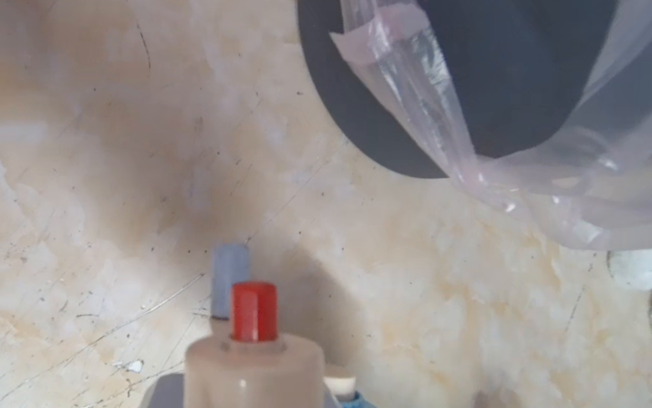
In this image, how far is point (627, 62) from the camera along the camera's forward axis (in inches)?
5.19

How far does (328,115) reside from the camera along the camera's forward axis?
0.282m

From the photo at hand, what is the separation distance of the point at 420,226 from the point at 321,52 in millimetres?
131

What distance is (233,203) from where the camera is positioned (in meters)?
0.244

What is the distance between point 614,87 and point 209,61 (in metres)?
0.182

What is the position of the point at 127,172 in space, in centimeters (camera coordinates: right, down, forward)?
(-10.4, -1.6, 21.4)

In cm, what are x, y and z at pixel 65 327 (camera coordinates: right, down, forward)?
(-12.9, 5.7, 19.3)

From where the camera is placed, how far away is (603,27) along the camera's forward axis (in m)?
0.128

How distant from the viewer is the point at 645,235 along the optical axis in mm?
193

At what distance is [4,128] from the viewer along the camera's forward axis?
7.25 inches

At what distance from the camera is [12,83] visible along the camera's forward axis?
18.7cm

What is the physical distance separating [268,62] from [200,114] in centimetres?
5.2

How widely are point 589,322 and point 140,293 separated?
0.379 m

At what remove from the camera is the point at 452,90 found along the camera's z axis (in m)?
0.189

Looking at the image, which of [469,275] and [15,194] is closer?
[15,194]

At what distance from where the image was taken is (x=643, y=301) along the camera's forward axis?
1.491 ft

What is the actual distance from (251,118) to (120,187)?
3.29 inches

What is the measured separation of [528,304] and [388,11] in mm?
278

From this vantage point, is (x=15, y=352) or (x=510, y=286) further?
(x=510, y=286)

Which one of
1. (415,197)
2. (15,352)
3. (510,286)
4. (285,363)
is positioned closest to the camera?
(285,363)

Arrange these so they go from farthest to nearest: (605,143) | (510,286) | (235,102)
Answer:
(510,286) > (235,102) > (605,143)

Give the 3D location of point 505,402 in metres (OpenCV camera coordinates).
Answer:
(0.133, 0.144, 0.354)

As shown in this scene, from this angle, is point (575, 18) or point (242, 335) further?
point (575, 18)
